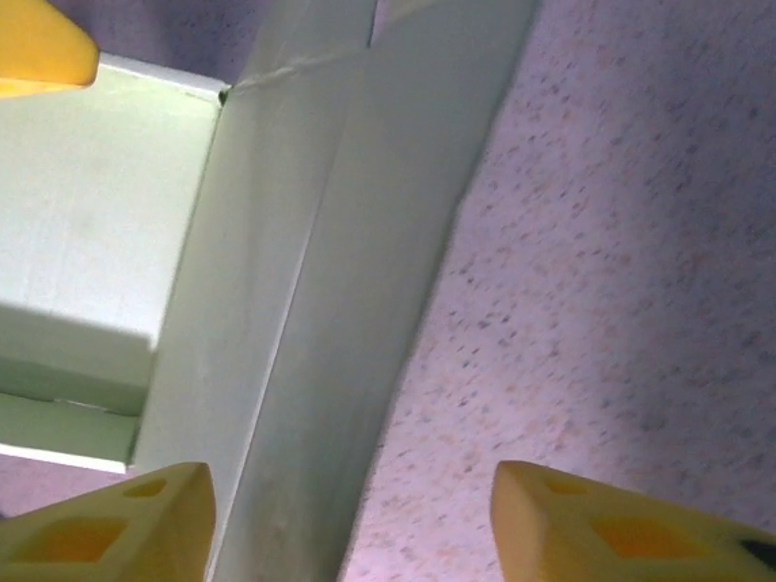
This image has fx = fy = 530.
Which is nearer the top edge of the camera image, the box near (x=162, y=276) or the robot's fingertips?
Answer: The box near (x=162, y=276)
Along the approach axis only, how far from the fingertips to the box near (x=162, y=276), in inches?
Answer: Approximately 5.5 in
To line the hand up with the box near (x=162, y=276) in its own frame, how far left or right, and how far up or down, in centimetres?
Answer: Left 8.1 cm / down 2.3 cm
